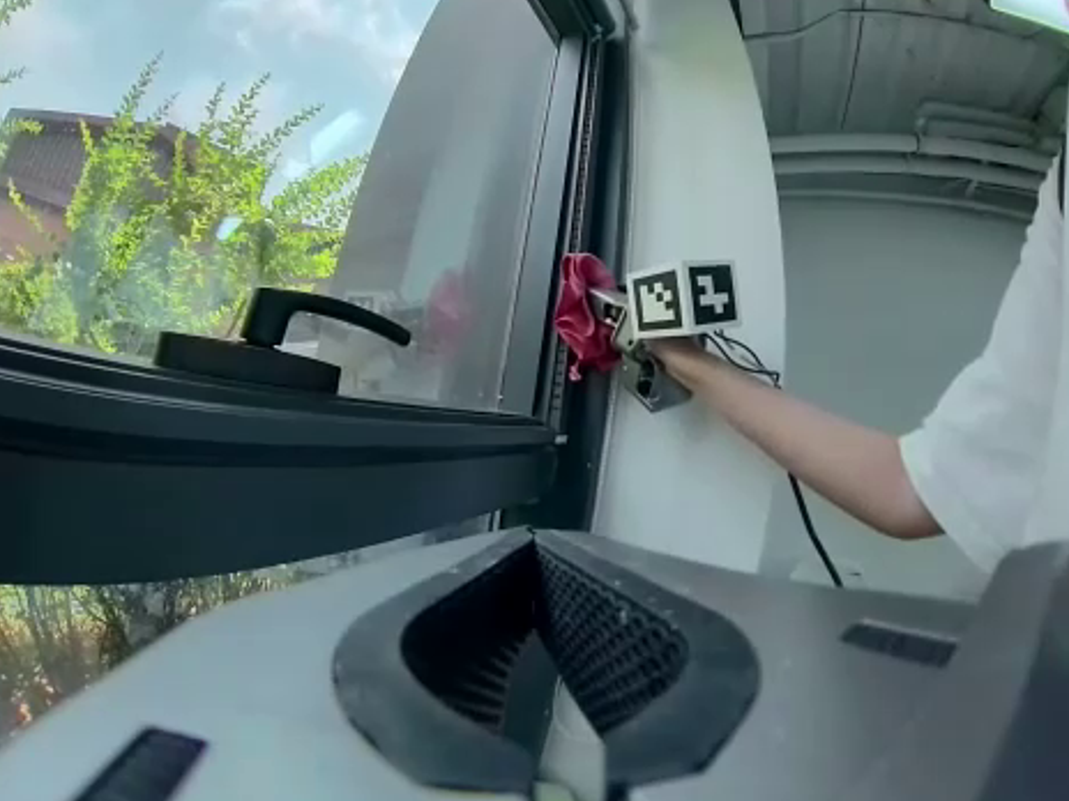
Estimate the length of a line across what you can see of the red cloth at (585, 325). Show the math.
Physical size ~ 14.3 cm
Opposite edges: (581, 253), (588, 366)
Size in the image = sqrt((588 - 581)**2 + (366 - 253)**2) = 113 px
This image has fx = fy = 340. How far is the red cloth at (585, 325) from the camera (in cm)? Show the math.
Distance = focal length * physical size / size in the image = 340 * 14.3 / 113 = 43.0 cm
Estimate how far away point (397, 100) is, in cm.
32.9
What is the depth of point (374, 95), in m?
0.305
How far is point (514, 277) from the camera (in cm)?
50.6
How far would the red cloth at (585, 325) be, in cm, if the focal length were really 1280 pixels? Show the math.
Distance = focal length * physical size / size in the image = 1280 * 14.3 / 113 = 162.0 cm
